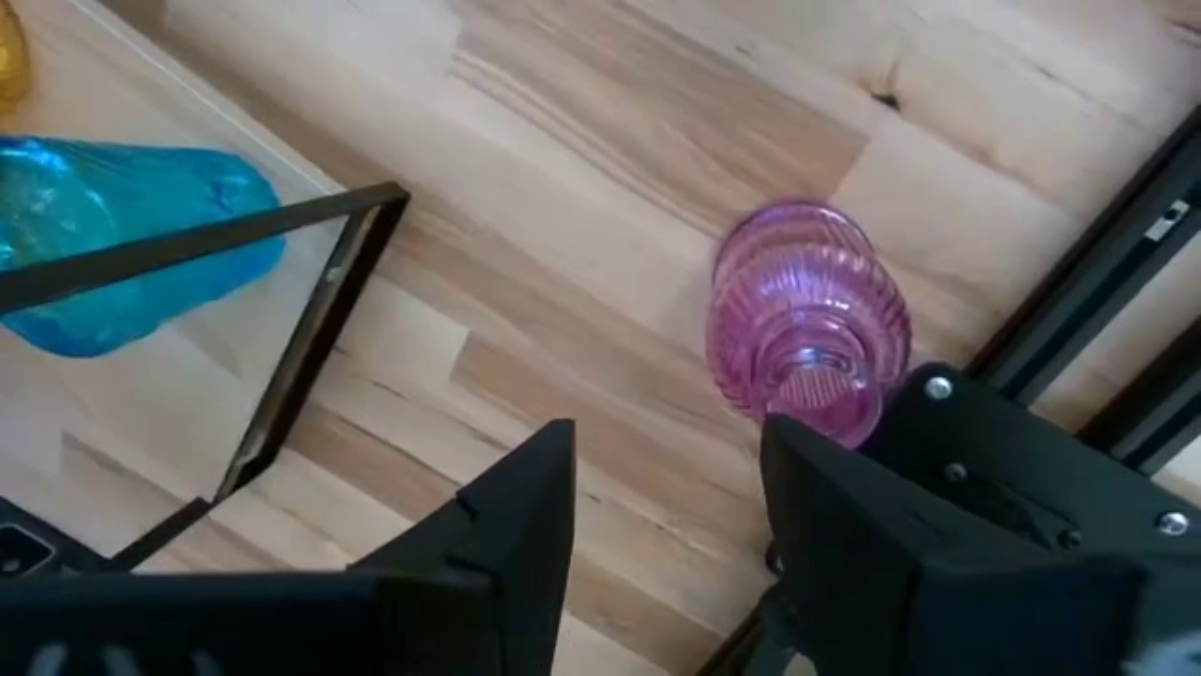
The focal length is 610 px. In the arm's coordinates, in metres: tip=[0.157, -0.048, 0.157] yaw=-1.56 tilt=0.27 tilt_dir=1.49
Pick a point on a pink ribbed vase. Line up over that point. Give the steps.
Pink ribbed vase: at (807, 338)
Going straight down, the gripper lands at: (719, 317)
Gap right in the image: about 0.025 m
Gap up in the image: about 0.001 m
Image right, in the arm's axes = (cos(yaw), sin(yaw)) = (cos(-1.56), sin(-1.56)) = (0.011, -1.000)
Image up, in the arm's axes = (-sin(yaw), cos(yaw)) = (1.000, 0.011)
Move = gap right * image right + gap up * image up = 0.025 * (0.011, -1.000) + 0.001 * (1.000, 0.011) = (0.001, -0.025) m
Goal = tip + move = (0.157, -0.048) + (0.001, -0.025) = (0.158, -0.073) m
Distance to move = sqrt(0.001^2 + (-0.025)^2) = 0.025 m
Already lined up (within 0.02 m)? 0.025 >= 0.02, so no
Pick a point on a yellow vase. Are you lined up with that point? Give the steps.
Yellow vase: at (14, 49)
Going straight down, the gripper lands at: (719, 317)
Gap right in the image: about -0.292 m
Gap up in the image: about 0.083 m
Image right, in the arm's axes = (cos(yaw), sin(yaw)) = (cos(-1.56), sin(-1.56)) = (0.011, -1.000)
Image up, in the arm's axes = (-sin(yaw), cos(yaw)) = (1.000, 0.011)
Move = gap right * image right + gap up * image up = -0.292 * (0.011, -1.000) + 0.083 * (1.000, 0.011) = (0.080, 0.293) m
Goal = tip + move = (0.157, -0.048) + (0.080, 0.293) = (0.237, 0.245) m
Distance to move = sqrt(0.080^2 + 0.293^2) = 0.304 m
Lined up (within 0.02 m)? 0.304 >= 0.02, so no
